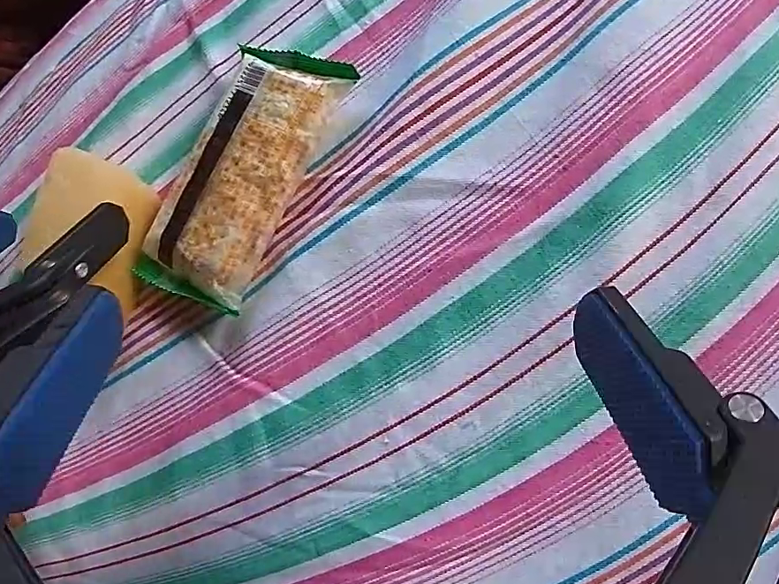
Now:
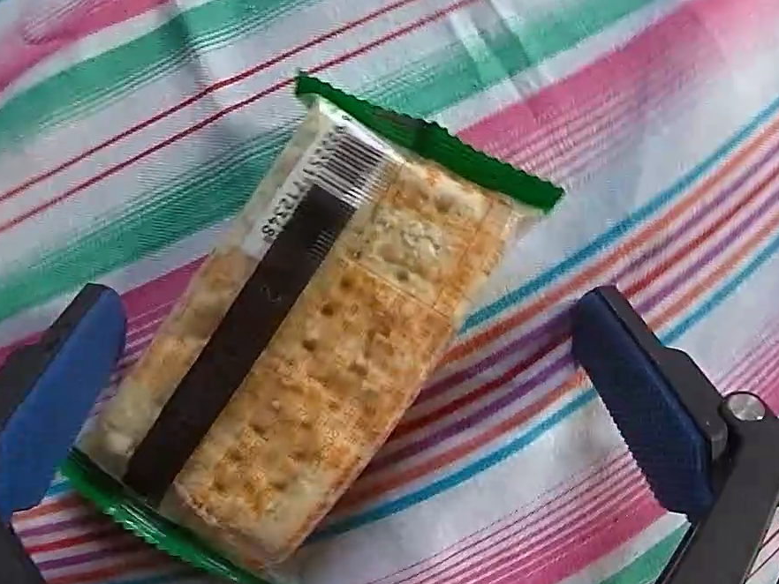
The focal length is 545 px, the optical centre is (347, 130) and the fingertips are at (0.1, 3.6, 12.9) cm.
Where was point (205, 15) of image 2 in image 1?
[209, 34]
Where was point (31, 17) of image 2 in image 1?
[125, 58]
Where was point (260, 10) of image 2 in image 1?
[235, 24]
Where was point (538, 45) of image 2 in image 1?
[372, 0]
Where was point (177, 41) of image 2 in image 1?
[197, 51]
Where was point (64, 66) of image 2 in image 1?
[144, 77]
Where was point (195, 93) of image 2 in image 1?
[205, 74]
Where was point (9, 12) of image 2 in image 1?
[113, 59]
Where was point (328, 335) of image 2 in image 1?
[243, 154]
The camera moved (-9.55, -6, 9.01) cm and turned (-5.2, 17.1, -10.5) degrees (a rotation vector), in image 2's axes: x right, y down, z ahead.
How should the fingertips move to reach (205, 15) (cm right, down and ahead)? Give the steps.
In image 1: (209, 34)
Lens distortion: small
Corrected for the turn = (209, 34) rotated by (5.2, -17.1, 10.5) degrees = (40, -78)
Disparity in x = 40 − 205 = -165 px
Pixels from centre = 40 − 347 = -307 px
Depth = (focal length × move right − pixels from centre × move ahead) / disparity = (545 × (-9.55) − (-307) × 9.01) / (-165) = (-5204.75 − (-2766.07)) / (-165) = -2438.68 / (-165) = 14.8 cm
Right of the camera ≈ -4.0 cm
Down from the camera ≈ -3.2 cm
Offset = (right, down, depth) − fingertips = (-4.0, -3.2, 14.8) − (0.1, 3.6, 12.9) = (-4.1, -6.8, 1.9) cm
If I closed now, would that point be between the fingertips? no
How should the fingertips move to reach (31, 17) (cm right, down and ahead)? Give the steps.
In image 1: (125, 58)
Lens distortion: too large to triangulate
Estimated depth ≈ 14.9 cm
Right of the camera ≈ -10.0 cm
Down from the camera ≈ -3.6 cm
Offset = (right, down, depth) − fingertips = (-10.0, -3.6, 14.9) − (0.1, 3.6, 12.9) = (-10.1, -7.2, 2.0) cm
If I closed now, would that point be between the fingertips? no
